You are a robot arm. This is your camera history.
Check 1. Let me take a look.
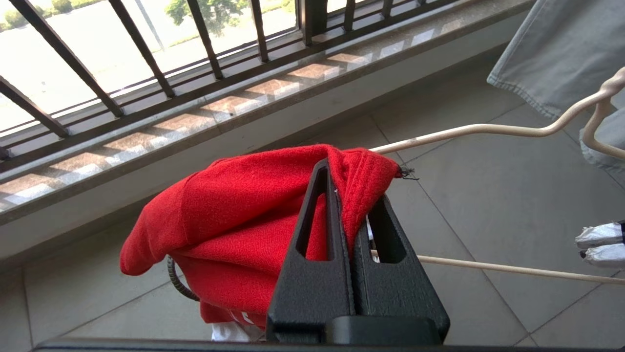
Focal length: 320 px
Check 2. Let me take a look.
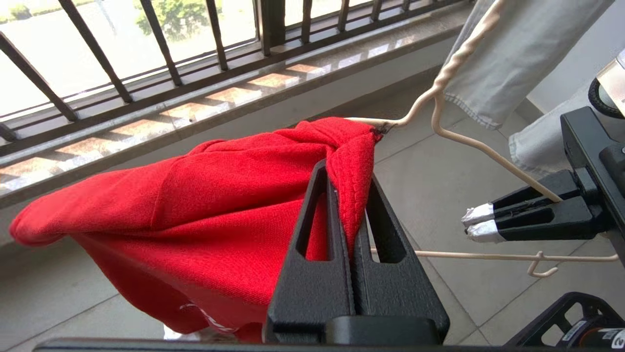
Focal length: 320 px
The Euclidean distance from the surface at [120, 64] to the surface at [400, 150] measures 94 centimeters.
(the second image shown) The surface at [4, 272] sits 89 centimeters from the camera.
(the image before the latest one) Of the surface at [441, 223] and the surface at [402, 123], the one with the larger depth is the surface at [402, 123].
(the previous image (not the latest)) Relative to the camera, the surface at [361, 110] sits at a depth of 115 centimeters.
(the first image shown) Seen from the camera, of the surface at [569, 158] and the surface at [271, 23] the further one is the surface at [569, 158].
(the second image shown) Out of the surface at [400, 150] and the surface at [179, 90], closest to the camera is the surface at [179, 90].
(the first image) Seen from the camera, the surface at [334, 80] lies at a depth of 91 centimeters.
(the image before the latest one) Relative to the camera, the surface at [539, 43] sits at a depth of 63 centimeters.
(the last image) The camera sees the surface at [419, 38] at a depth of 110 centimeters.
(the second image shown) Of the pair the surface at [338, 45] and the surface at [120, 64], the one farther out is the surface at [338, 45].
